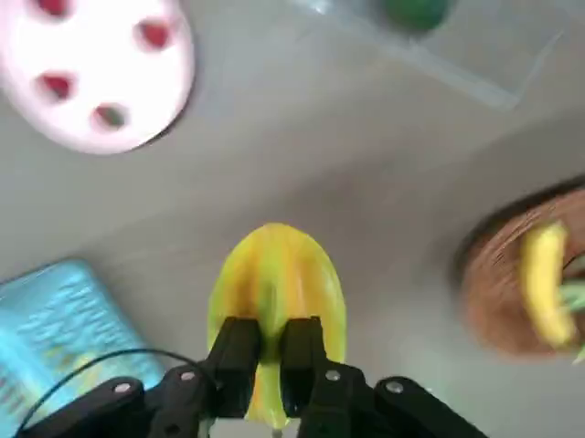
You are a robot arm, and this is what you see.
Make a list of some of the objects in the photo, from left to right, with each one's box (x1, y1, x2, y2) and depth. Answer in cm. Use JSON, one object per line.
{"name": "blue plastic basket", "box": [0, 261, 163, 437], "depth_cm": 40.4}
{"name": "pink plate", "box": [0, 0, 196, 154], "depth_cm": 39.3}
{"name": "clear plastic container", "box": [292, 0, 567, 108], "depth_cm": 40.3}
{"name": "brown woven basket", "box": [462, 186, 585, 356], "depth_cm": 52.2}
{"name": "yellow banana", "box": [521, 223, 577, 348], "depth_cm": 43.7}

